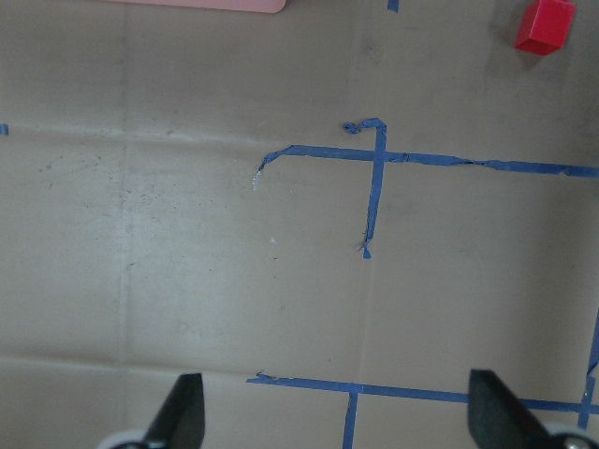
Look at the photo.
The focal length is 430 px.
gripper advance to level with the red block at [547, 18] - 23.4 centimetres
the red block at [547, 18] in-plane end effector correction - right by 19.7 centimetres, up by 21.3 centimetres
